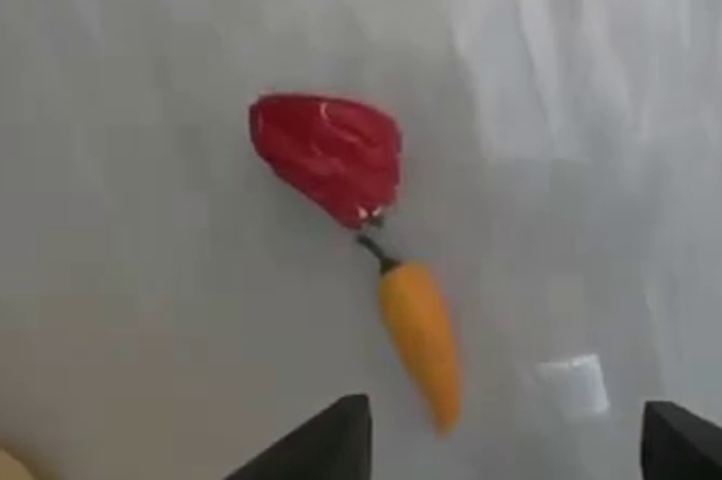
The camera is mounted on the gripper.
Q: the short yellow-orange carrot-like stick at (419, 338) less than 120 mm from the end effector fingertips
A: yes
